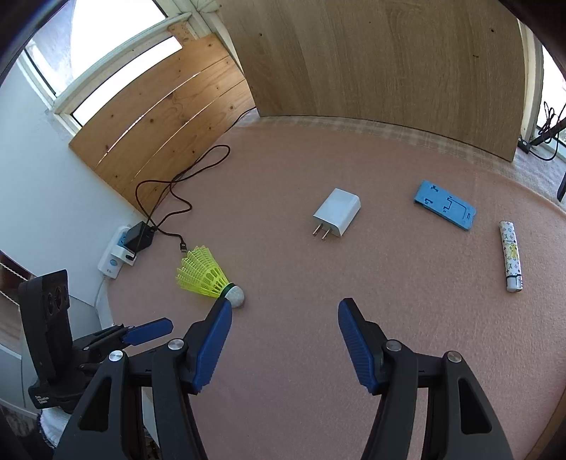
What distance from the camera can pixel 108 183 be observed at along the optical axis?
342 millimetres

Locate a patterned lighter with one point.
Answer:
(509, 255)

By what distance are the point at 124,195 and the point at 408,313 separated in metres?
0.538

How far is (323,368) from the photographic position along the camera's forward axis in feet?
0.584

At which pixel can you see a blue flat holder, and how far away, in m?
(445,209), 0.195 m

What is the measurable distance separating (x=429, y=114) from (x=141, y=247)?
1.916ft

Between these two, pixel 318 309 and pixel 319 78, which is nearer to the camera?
pixel 318 309

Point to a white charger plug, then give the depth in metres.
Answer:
(336, 216), 0.227 metres

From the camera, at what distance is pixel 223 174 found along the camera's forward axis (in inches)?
15.59

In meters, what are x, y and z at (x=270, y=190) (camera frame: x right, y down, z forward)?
(-0.020, -0.083, 0.320)

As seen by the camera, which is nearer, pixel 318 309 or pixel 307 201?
pixel 318 309

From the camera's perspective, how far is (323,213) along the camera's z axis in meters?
0.235

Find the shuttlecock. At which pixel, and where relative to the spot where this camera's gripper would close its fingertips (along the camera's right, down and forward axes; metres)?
(207, 276), offset (-0.087, -0.002, 0.105)

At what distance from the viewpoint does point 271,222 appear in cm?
28.7

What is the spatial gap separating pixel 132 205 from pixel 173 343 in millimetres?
461

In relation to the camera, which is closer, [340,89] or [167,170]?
[340,89]

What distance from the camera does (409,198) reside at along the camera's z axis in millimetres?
227

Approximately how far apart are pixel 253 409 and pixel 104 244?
1.516 feet

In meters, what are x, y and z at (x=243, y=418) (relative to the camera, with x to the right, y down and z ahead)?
(-0.042, 0.181, 0.175)

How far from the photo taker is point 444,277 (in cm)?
17.1

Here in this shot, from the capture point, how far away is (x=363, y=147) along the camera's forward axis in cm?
29.6
